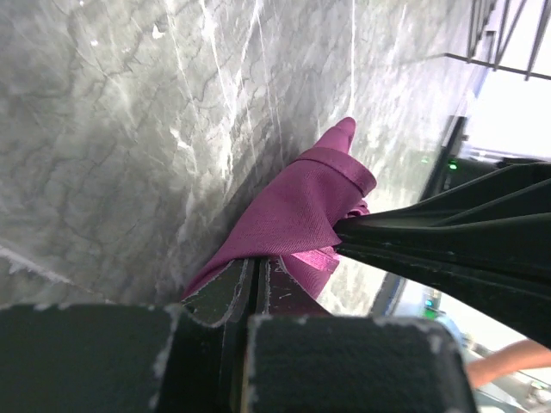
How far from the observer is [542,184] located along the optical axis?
105mm

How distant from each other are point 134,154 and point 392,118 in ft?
0.754

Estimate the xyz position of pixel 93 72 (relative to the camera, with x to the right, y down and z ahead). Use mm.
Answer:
(-45, -34, 84)

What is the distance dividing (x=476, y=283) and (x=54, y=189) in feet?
0.375

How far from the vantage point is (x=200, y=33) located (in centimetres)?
10.6

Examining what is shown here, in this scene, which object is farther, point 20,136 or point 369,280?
point 369,280

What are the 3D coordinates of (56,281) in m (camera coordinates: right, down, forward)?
(-0.059, 0.020, 0.090)

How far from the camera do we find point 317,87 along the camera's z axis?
0.170 metres

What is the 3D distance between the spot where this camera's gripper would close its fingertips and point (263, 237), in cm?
3.0

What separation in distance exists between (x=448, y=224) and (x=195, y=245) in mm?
90

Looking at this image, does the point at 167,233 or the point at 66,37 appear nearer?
the point at 66,37

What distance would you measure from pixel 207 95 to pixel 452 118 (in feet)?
1.547

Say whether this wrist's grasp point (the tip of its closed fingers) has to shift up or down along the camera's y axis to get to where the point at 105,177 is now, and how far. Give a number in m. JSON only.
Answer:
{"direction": "up", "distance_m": 0.026}

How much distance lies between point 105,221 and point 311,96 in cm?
11.4

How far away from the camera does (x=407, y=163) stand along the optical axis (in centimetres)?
34.8

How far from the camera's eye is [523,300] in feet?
0.279

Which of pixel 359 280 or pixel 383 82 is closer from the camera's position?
pixel 383 82

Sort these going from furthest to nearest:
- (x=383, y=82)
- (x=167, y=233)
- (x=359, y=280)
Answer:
(x=359, y=280) → (x=383, y=82) → (x=167, y=233)

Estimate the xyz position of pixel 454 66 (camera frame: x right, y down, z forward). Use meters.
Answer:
(0.220, -0.173, 0.407)

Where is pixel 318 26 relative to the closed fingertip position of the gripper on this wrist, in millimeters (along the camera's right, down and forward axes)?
(26, -103, 7)

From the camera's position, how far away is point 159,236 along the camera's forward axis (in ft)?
0.376

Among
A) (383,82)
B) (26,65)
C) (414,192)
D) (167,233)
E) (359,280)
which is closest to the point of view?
(26,65)

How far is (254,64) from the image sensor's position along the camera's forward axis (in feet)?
0.424

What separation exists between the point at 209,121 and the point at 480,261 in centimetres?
9.5

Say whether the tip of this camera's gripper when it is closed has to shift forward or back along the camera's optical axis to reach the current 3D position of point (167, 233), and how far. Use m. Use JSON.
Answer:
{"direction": "back", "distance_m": 0.033}

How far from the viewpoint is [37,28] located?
0.073 metres

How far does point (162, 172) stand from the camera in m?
0.108
